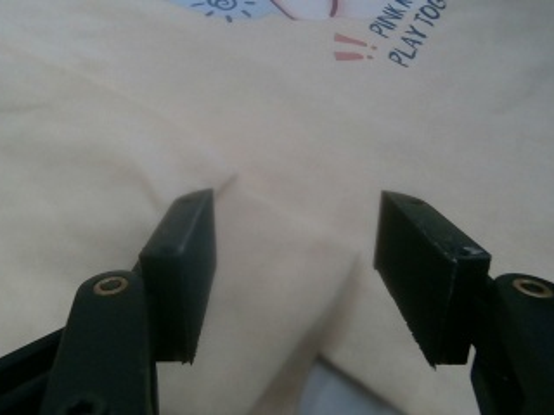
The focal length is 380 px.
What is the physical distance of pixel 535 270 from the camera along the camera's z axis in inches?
5.59

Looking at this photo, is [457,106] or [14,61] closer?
[14,61]

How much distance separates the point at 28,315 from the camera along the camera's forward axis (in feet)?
0.35

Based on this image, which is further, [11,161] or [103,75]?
[103,75]

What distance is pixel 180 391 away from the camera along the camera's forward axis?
0.10 metres

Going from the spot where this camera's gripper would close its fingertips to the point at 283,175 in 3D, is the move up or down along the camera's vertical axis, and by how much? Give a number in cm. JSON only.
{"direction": "up", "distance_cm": 2.0}

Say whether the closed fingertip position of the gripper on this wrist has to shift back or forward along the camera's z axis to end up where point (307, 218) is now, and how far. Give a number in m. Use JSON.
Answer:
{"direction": "forward", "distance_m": 0.023}

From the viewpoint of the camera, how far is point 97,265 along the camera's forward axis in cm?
11.8

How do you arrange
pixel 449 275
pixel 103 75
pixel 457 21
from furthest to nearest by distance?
1. pixel 457 21
2. pixel 103 75
3. pixel 449 275

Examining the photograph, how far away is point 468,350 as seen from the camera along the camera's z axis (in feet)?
0.25

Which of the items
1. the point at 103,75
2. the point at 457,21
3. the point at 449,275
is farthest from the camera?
the point at 457,21

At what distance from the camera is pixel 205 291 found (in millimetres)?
90

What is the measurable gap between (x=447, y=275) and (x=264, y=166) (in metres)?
0.09

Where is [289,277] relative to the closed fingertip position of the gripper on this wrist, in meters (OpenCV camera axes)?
(0.000, 0.016, 0.012)

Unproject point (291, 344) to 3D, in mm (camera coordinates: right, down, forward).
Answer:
(4, 42, 116)

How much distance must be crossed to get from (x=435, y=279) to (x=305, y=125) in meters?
0.10

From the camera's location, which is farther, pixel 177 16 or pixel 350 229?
pixel 177 16

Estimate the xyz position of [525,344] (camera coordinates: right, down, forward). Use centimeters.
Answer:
(3.7, 2.0, 5.7)

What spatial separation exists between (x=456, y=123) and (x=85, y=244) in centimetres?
15.9

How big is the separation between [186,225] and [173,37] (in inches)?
4.81

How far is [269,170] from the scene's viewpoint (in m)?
0.14

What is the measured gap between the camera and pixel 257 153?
146 millimetres

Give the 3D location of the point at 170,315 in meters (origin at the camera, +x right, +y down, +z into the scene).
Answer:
(-0.021, 0.021, 0.073)

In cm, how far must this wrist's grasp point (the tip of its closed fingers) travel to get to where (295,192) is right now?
3.0

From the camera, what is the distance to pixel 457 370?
0.362ft

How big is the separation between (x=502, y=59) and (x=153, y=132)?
0.587 feet

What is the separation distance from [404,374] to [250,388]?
48 mm
